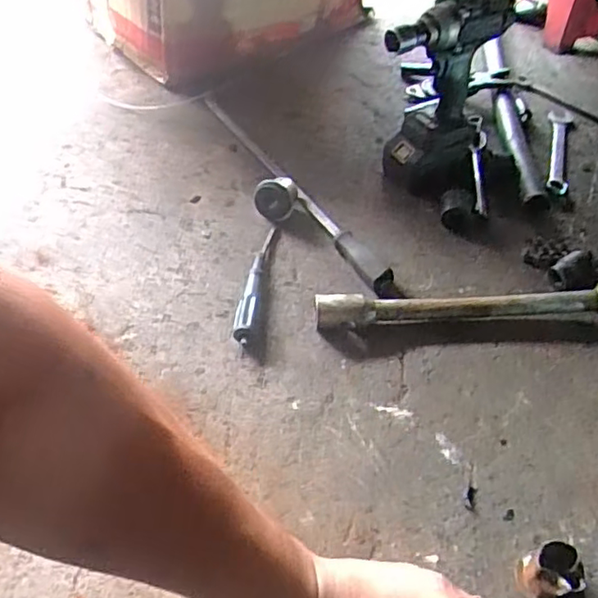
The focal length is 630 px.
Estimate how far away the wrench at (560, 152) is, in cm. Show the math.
Edge pixels: (560, 115), (559, 196)
Actual size parallel to the image plane ≈ 12.6 cm
Apparent size = √((560 − 559)² + (196 − 115)²) = 81 px
Distance = focal length × actual size / apparent size = 630 × 12.6 / 81 = 98.0 cm
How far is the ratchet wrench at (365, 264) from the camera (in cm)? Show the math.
Edge pixels: (260, 181), (390, 298)
Actual size parallel to the image plane ≈ 22.6 cm
Apparent size = √((390 − 260)² + (298 − 181)²) = 175 px
Distance = focal length × actual size / apparent size = 630 × 22.6 / 175 = 81.4 cm
